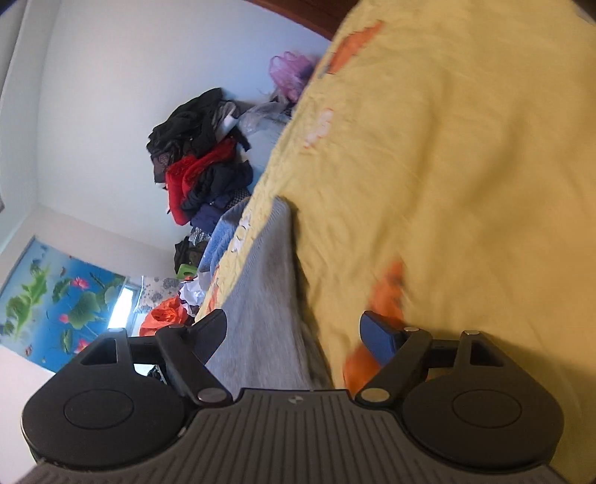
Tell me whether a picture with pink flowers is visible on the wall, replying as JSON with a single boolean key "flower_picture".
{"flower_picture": true}

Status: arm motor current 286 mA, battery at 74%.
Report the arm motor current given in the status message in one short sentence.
The arm motor current is 286 mA.

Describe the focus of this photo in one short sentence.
The image is somewhat soft, with the nearby yellow fabric looking blurry.

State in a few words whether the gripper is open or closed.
The gripper is open.

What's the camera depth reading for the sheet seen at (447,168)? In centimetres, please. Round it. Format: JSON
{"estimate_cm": 13}

